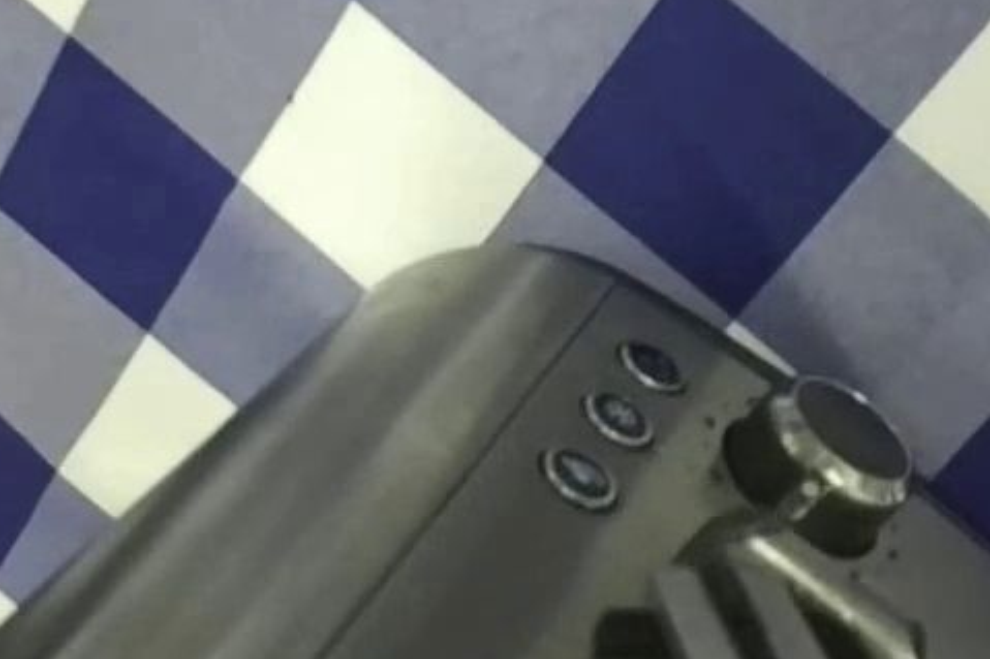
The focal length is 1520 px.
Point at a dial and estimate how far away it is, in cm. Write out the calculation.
Position in the image: (844, 445)
Endpoints: (751, 411), (896, 513)
Span in the image = sqrt((896 - 751)^2 + (513 - 411)^2) = 177 px
Physical span ≈ 2.5 cm
Depth = focal length * physical span / span in the image = 1520 * 2.5 / 177 = 21.5 cm
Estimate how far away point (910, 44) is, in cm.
24.1
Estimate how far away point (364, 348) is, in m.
0.23
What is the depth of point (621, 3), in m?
0.26
